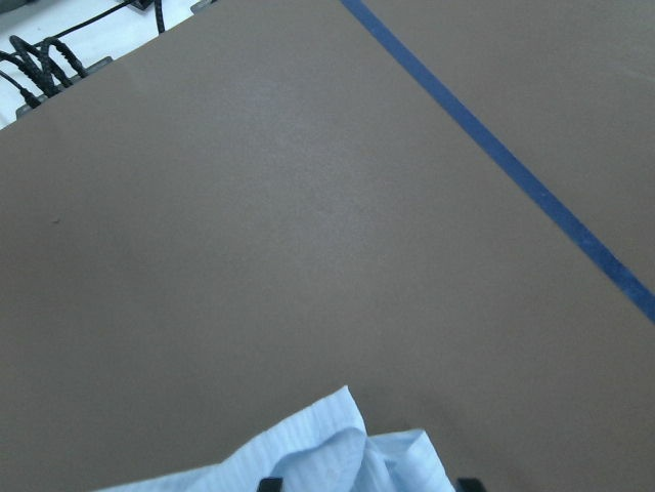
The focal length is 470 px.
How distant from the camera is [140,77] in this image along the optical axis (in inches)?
11.39

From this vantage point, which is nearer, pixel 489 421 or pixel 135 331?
pixel 489 421

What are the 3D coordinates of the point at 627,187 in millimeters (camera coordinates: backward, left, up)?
(-236, -149, 29)

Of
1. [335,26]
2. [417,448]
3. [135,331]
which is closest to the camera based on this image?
[417,448]

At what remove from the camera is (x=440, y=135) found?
25.7 centimetres

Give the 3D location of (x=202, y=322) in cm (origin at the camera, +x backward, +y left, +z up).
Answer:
(-23.3, 6.2, -3.8)

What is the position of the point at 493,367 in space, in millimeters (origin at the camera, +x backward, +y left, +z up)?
(-212, -74, -55)

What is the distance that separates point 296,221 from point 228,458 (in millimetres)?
116

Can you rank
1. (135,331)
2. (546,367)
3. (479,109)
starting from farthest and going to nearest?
1. (479,109)
2. (135,331)
3. (546,367)

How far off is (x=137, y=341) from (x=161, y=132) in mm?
120

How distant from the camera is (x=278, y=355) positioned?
22.4 centimetres

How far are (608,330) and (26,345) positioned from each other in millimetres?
279

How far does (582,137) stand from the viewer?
0.248 m

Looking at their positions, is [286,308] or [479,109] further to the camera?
[479,109]

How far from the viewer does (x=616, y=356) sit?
209 millimetres

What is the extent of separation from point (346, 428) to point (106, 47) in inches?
15.32

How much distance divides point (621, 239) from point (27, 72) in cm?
38.2

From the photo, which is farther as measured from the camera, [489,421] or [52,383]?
[52,383]

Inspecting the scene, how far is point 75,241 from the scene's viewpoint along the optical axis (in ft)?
0.835

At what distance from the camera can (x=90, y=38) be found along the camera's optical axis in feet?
1.386

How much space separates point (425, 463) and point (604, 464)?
76 millimetres

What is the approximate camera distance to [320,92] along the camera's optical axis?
10.78 inches

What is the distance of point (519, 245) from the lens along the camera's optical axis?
0.231 metres
